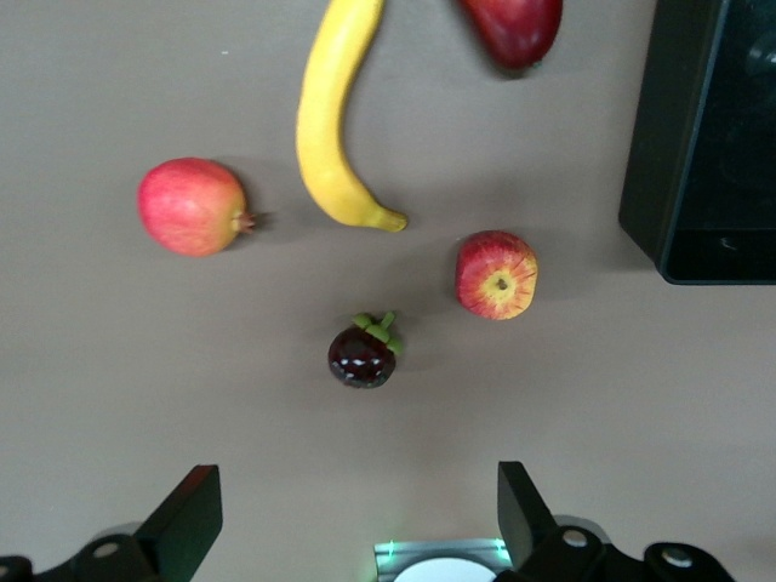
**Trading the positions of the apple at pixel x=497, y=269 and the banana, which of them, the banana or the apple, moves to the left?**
the apple

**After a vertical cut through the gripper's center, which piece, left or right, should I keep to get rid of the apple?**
left

